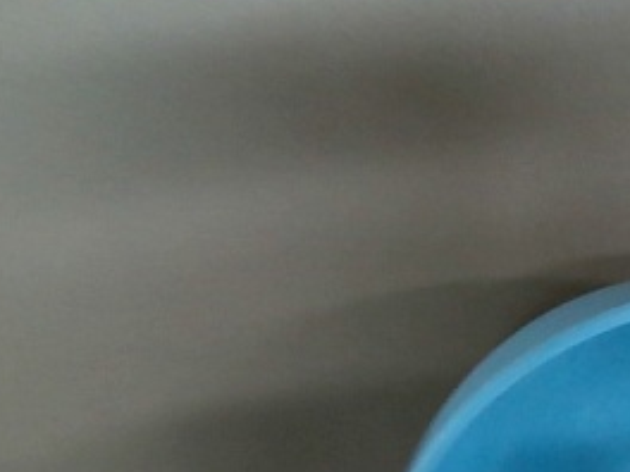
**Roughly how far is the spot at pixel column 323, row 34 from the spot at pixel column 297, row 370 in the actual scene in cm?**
around 7.8 cm

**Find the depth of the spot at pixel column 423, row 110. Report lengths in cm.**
around 20.6 cm

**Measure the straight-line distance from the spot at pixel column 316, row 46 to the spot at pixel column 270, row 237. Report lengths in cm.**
around 4.4 cm

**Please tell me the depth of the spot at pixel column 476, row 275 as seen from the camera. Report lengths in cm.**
around 21.5 cm

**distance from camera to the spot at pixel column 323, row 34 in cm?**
around 20.4 cm

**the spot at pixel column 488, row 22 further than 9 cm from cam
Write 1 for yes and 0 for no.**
1

